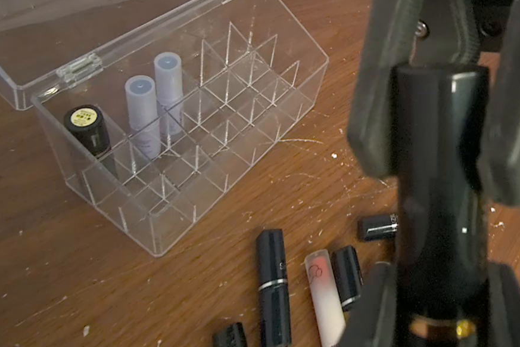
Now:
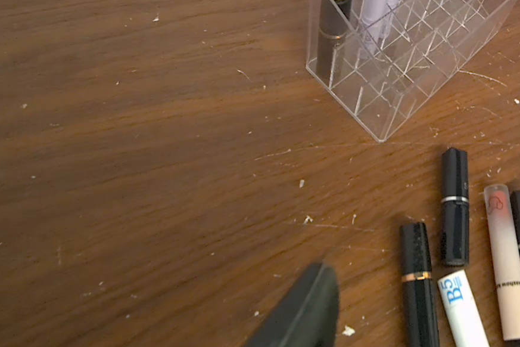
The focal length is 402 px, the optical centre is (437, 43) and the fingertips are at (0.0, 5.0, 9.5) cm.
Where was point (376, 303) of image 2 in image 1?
out of view
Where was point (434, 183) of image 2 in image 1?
[251, 271]
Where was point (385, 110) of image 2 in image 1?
[172, 215]
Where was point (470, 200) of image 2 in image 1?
[290, 276]
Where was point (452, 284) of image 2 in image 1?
out of view
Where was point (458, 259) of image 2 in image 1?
[280, 344]
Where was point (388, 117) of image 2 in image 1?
[176, 221]
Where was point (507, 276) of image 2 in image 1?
[331, 340]
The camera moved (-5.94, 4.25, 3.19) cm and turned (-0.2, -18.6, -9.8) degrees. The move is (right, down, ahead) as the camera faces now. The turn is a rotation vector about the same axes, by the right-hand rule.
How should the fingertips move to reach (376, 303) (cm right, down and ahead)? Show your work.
In image 1: out of view, so can't triangulate
Depth by eye ≈ 25.1 cm
Right of the camera ≈ -3.8 cm
Down from the camera ≈ 15.1 cm
Offset = (right, down, depth) - fingertips = (-3.8, 15.1, 25.1) - (0.0, 5.0, 9.5) = (-3.8, 10.1, 15.6) cm
Would the fingertips close on that exact spot? no
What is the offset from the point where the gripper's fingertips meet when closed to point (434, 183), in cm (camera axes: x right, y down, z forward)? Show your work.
In image 1: (251, 271)
Lens distortion: small
Without the rotation = (251, 271) rotated by (0.2, 18.6, 9.8) degrees = (362, 226)
Disparity in x = 362 - 434 = -72 px
Pixels from centre = 362 - 437 = -75 px
Depth = (focal length · move right - pixels from centre · move ahead) / disparity = (402 · (-5.94) - (-75) · 3.19) / (-72) = (-2387.88 - (-239.25)) / (-72) = -2148.63 / (-72) = 29.8 cm
Right of the camera ≈ -0.2 cm
Down from the camera ≈ 9.7 cm
Offset = (right, down, depth) - fingertips = (-0.2, 9.7, 29.8) - (0.0, 5.0, 9.5) = (-0.2, 4.7, 20.3) cm
Would the fingertips close on that exact spot? no
